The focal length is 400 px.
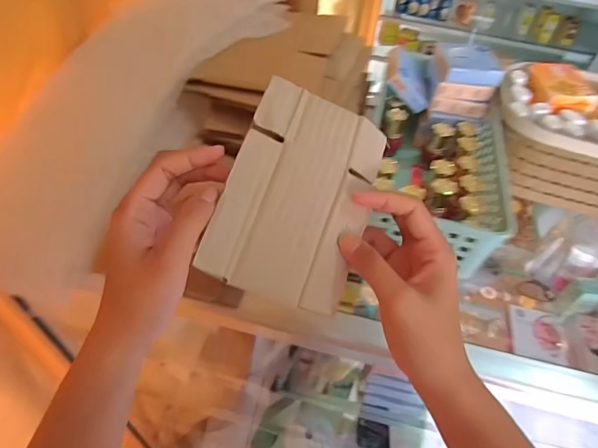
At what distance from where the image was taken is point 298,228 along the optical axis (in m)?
0.269

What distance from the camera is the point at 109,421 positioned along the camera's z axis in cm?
26.6

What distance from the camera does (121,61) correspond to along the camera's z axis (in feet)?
1.826

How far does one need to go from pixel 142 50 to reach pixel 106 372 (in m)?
0.482

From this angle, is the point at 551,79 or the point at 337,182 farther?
the point at 551,79

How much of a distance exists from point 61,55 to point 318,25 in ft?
0.973

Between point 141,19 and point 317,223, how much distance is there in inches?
18.10

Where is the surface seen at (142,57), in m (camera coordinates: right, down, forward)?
(-0.227, -0.244, 0.574)

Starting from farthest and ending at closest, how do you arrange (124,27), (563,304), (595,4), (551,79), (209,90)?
(595,4)
(563,304)
(124,27)
(551,79)
(209,90)

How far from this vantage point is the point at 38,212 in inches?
20.15

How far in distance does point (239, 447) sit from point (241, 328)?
0.943 metres

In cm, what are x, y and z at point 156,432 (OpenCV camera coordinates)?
(-35.8, 51.6, 106.5)

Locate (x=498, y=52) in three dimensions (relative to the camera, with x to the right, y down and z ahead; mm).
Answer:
(873, -755, 1702)

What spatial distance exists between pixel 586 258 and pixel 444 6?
4.422 ft

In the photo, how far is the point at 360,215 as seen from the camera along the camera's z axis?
0.282 m

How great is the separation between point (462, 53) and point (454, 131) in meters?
0.096

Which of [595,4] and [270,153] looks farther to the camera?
[595,4]

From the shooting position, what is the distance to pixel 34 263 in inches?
20.27

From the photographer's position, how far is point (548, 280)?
2.119 ft

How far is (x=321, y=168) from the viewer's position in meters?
0.276

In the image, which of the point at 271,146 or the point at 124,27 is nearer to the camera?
the point at 271,146

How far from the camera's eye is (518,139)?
42.7cm

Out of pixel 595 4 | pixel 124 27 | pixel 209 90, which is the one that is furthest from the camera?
pixel 595 4
